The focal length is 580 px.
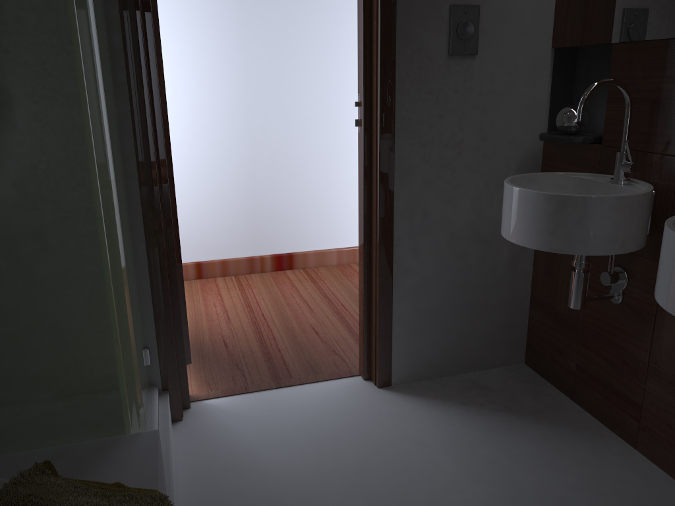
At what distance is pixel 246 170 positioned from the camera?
3.52 metres

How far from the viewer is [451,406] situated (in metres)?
2.18

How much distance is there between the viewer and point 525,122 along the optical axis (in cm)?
218

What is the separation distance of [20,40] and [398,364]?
1.72 metres

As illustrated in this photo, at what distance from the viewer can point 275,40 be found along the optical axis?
11.0 feet

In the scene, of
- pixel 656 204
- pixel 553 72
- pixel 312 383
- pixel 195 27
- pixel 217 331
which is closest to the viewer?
pixel 656 204

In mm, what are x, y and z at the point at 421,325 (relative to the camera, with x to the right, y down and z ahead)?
(329, 283, 2291)

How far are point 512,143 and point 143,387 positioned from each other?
154cm

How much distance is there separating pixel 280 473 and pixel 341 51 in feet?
8.28

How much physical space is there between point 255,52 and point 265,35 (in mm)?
111

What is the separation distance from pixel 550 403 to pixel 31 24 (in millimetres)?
2016

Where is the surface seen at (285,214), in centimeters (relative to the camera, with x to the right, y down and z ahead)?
(-32, -24, 366)

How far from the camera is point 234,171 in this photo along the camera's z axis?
3497 millimetres

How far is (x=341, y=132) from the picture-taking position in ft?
11.9

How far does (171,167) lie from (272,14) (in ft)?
5.50

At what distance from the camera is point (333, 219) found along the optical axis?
3.76 metres

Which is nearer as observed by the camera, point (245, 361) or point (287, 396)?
point (287, 396)

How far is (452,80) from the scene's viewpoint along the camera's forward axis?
80.8 inches

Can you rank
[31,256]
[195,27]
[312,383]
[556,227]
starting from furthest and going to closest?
1. [195,27]
2. [312,383]
3. [556,227]
4. [31,256]

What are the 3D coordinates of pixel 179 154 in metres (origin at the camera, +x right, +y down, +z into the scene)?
(-0.91, -0.57, 3.38)

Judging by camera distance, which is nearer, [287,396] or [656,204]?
[656,204]

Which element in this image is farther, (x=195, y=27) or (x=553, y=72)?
(x=195, y=27)

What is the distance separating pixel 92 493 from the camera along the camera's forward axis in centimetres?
104
